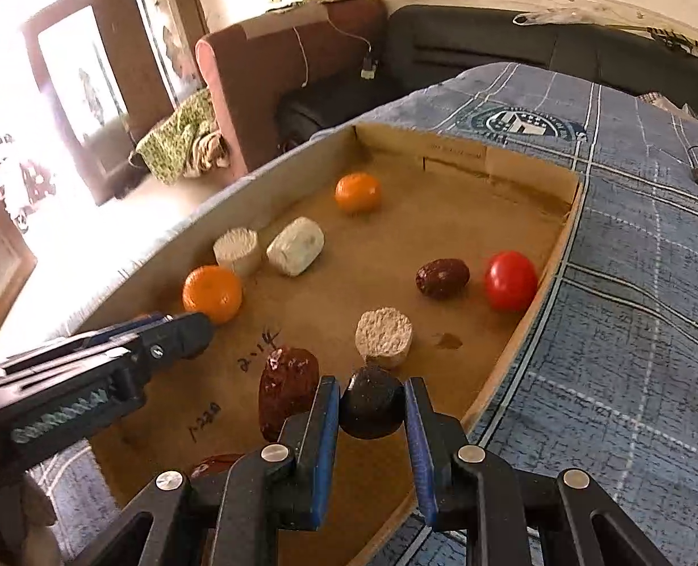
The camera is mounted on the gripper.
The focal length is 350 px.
* **pixel of the dark round fruit:** column 370, row 403
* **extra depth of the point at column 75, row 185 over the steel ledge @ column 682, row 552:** no steel ledge in view
